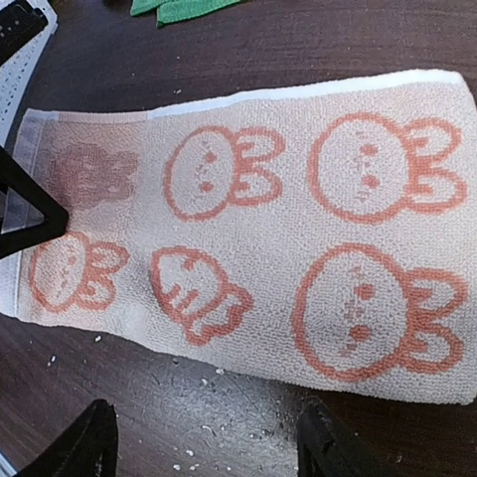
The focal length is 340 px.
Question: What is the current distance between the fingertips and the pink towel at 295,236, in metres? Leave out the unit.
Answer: 0.076

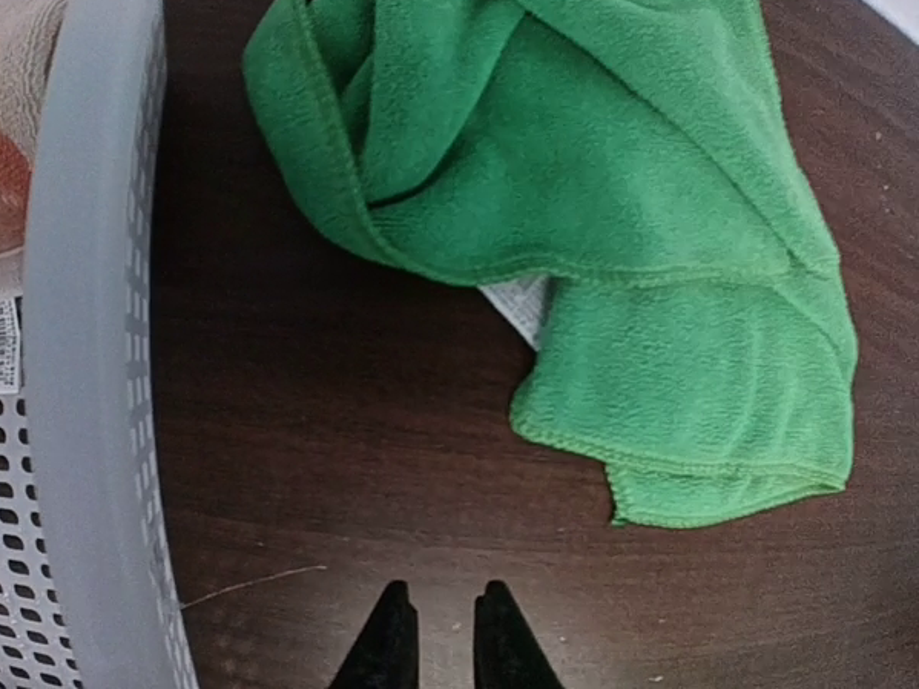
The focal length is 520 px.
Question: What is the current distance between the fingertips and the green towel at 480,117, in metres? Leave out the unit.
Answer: 0.132

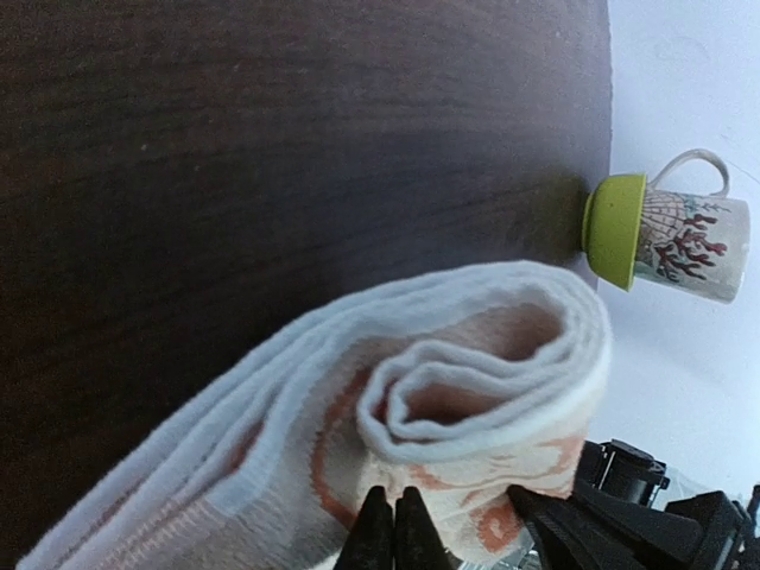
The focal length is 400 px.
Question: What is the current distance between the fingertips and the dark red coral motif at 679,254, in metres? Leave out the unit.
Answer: 0.299

